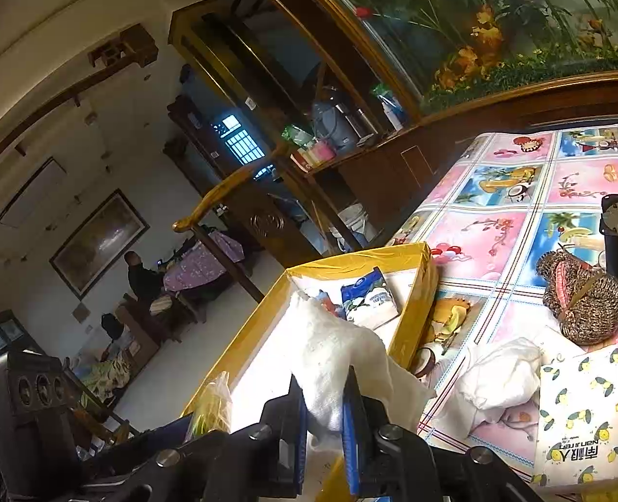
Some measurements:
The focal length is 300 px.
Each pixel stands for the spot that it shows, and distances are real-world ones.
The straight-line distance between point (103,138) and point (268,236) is 3.940 m.
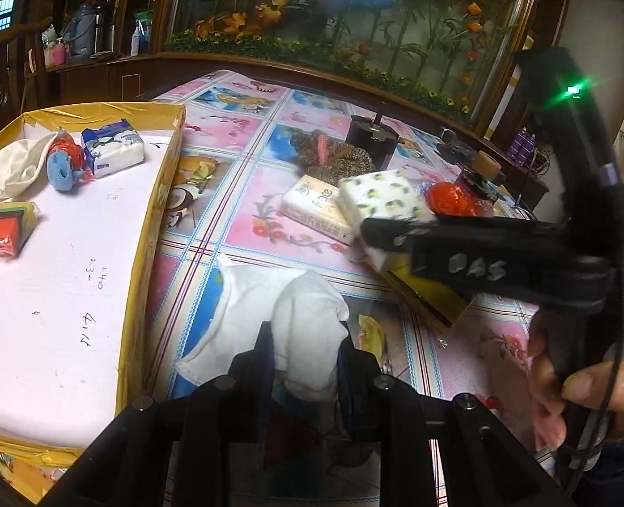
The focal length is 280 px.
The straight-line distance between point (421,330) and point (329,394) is 0.101 m.
